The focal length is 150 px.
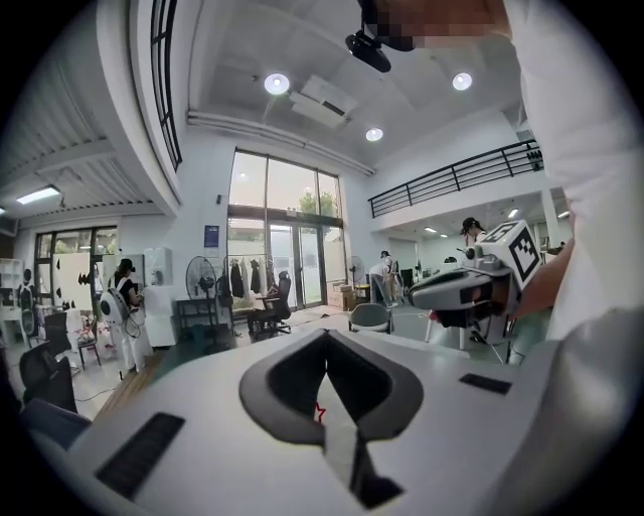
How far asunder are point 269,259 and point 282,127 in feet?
12.17

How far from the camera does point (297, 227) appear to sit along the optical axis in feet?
13.32

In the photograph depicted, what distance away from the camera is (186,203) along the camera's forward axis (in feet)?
7.64

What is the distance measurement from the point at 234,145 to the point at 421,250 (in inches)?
299.79

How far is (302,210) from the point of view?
417.4 centimetres

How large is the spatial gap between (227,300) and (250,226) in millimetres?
1696

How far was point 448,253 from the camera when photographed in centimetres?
516.0

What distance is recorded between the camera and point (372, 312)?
1.51m

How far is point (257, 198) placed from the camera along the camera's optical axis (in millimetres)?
3410

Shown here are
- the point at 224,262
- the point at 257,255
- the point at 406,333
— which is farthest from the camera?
the point at 257,255

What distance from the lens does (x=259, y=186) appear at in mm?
3461

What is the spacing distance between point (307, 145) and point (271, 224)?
99.13 inches

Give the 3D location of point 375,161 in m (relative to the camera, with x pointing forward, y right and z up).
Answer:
(5.215, 2.014, 3.711)

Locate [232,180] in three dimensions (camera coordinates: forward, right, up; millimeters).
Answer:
(3071, -2154, 1797)

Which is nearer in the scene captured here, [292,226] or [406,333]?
[406,333]

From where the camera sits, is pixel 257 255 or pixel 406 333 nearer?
pixel 406 333

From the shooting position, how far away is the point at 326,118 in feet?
10.30
